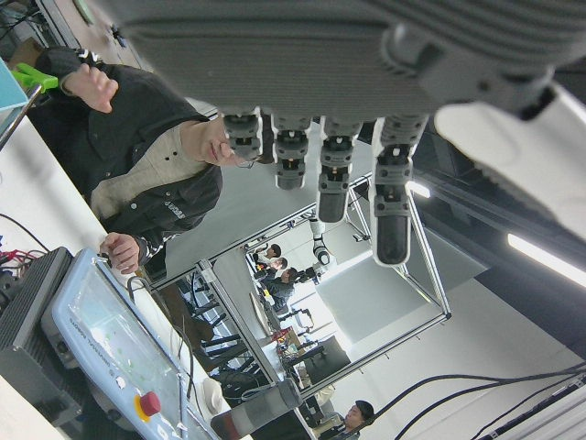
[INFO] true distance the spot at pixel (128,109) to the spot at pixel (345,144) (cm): 108
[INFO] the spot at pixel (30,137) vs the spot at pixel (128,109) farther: spot at pixel (128,109)
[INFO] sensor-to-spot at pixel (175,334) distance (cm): 121
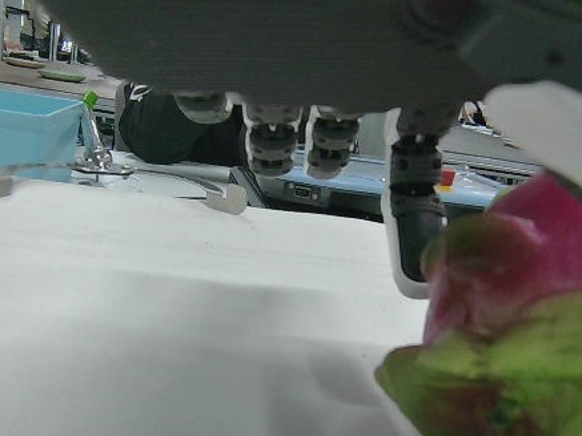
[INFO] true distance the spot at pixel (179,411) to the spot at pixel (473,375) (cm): 8
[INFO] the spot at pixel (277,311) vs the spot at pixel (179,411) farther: spot at pixel (277,311)
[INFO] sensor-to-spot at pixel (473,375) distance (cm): 11
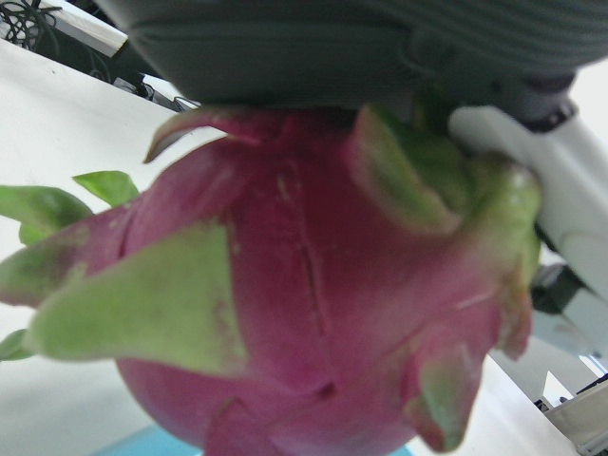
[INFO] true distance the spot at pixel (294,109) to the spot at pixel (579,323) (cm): 10
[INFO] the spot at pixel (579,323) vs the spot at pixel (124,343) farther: spot at pixel (579,323)
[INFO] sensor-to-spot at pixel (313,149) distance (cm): 9
